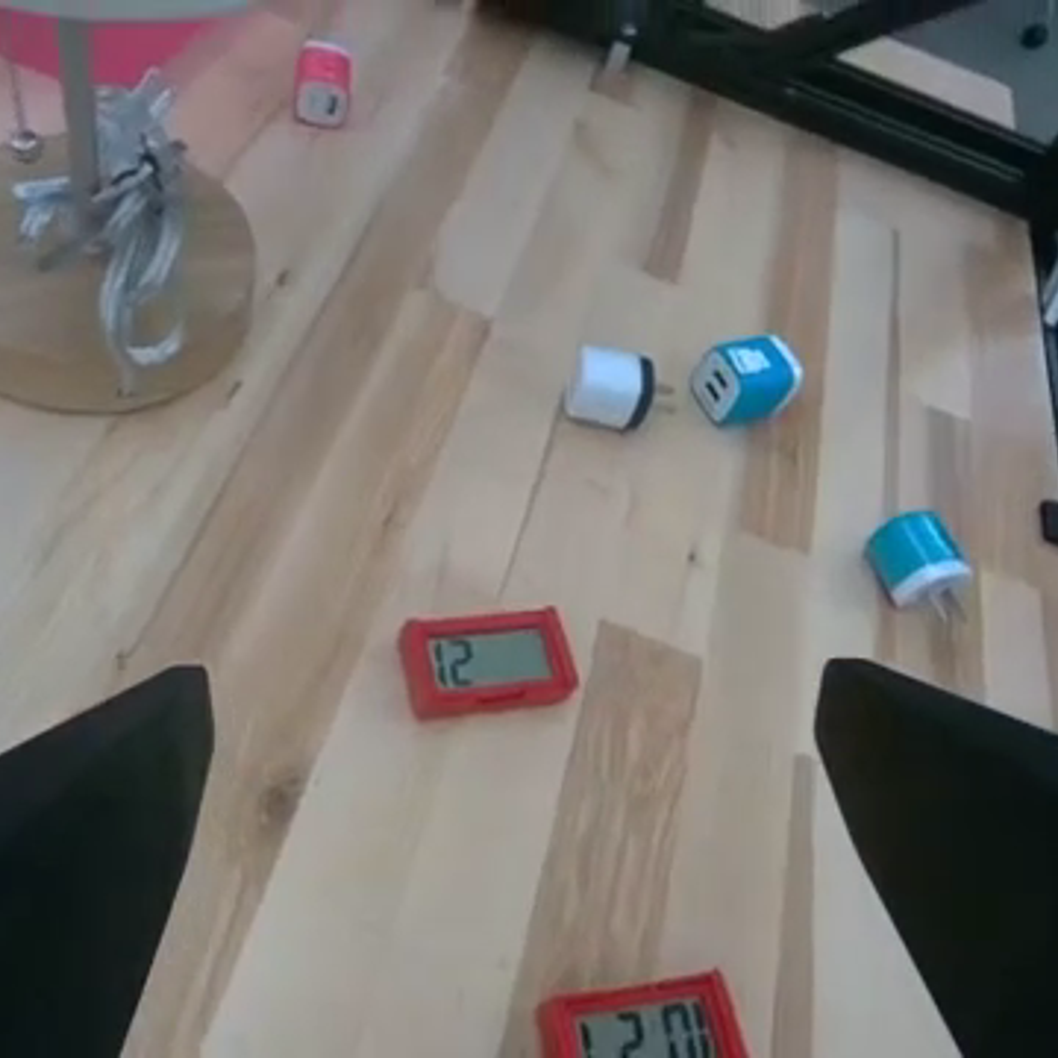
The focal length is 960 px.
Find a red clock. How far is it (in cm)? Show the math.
Pixel: (489, 659)
Endpoints: (406, 672), (569, 651)
Span in pixels = √((569 − 406)² + (672 − 651)²) = 164 px
Physical span ≈ 6.5 cm
Distance from the camera = focal length × physical span ÷ span in pixels = 960 × 6.5 ÷ 164 = 38.0 cm
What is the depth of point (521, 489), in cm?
43.0
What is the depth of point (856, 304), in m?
0.569
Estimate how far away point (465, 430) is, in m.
0.441
